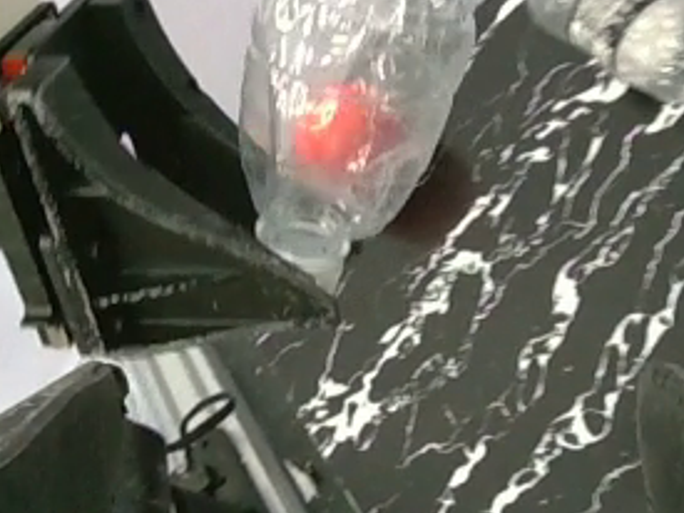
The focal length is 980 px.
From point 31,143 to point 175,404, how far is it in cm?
49.0

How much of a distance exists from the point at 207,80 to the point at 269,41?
1.670 feet

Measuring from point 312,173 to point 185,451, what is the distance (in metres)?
0.441

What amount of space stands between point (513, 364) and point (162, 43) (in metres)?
0.286

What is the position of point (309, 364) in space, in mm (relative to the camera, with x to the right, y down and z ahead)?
(-21, 73, 658)

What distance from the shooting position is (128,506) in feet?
1.691

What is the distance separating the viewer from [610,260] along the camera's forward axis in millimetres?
521

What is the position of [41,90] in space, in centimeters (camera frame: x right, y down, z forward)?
(-8.3, -4.6, 27.3)

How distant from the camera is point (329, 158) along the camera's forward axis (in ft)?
0.959

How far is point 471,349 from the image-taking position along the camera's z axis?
0.564 metres

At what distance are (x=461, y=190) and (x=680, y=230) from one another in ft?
0.540

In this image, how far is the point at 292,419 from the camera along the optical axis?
0.646 metres

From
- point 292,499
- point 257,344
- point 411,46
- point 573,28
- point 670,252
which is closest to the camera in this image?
point 411,46

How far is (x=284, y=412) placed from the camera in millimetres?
654

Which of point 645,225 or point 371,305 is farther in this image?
point 371,305

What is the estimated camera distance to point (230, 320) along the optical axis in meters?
0.325

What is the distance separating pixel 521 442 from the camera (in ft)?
1.678

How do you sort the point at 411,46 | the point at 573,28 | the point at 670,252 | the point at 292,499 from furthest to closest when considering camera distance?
the point at 292,499 → the point at 573,28 → the point at 670,252 → the point at 411,46

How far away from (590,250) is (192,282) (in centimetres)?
28.5

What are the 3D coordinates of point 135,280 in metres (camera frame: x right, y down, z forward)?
(-0.066, 0.008, 0.319)

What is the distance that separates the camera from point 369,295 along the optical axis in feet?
2.115

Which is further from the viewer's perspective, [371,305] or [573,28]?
[371,305]
